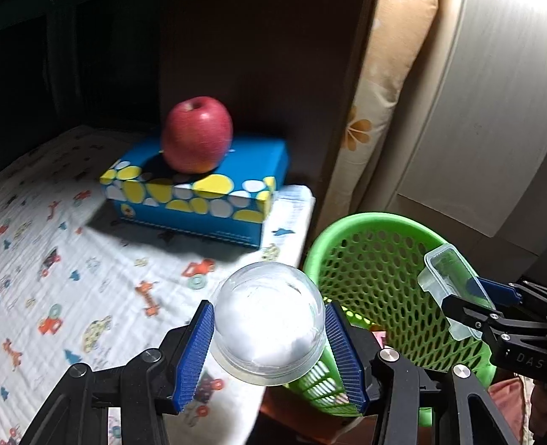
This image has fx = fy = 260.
- Which is further into the scene, the point at (97,139) or the point at (280,153)?
- the point at (97,139)
- Estimate the depth separation of the point at (485,248) relative to the point at (326,153).
- 25.4 centimeters
- From where this photo was taken, how far away is the point at (178,120)?
- 24.6 centimeters
- How far is the point at (167,411) from the point at (97,139)?
- 68.9 centimeters
- How far away does the point at (53,304) sit from the point where this was shot?
- 22.5 centimeters
